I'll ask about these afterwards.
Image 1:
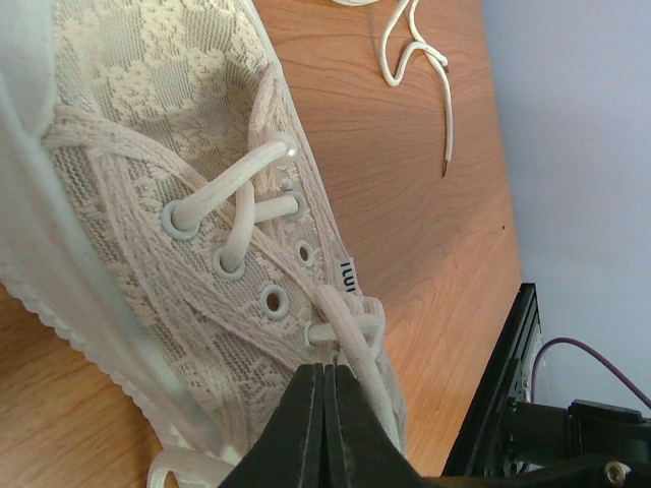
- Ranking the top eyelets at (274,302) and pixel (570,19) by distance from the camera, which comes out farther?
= pixel (570,19)
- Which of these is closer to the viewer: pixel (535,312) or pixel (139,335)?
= pixel (139,335)
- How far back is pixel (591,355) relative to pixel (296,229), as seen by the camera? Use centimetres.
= 56.1
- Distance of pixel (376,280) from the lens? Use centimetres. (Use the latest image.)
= 25.4
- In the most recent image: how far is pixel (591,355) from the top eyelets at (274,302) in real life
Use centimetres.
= 77.2
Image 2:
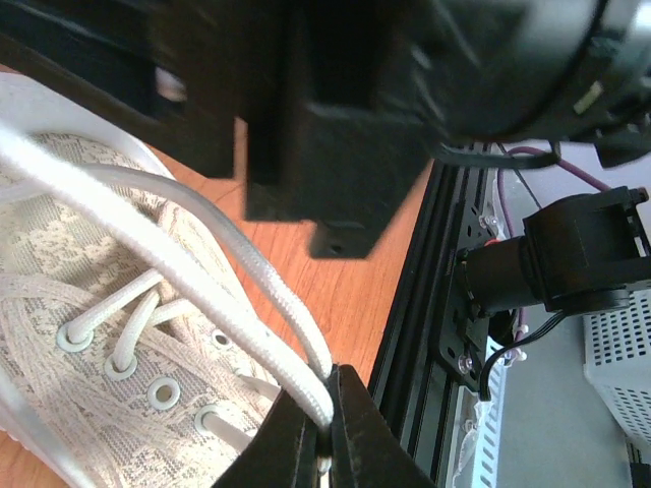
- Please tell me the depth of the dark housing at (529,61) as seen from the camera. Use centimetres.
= 6.8
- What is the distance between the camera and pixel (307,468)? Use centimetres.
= 6.1
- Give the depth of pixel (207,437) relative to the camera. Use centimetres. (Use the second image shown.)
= 11.8
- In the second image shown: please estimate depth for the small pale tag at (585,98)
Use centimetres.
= 7.8
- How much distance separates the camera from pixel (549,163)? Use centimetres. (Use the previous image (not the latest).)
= 62.0
